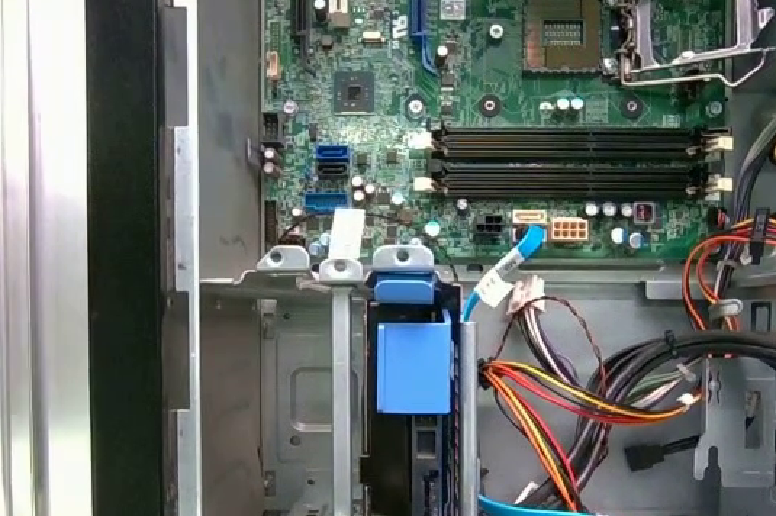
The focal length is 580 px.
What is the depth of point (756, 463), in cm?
27.0
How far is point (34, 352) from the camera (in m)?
0.33
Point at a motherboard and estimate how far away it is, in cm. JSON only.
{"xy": [451, 105], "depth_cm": 31.0}
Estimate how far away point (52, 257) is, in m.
0.33
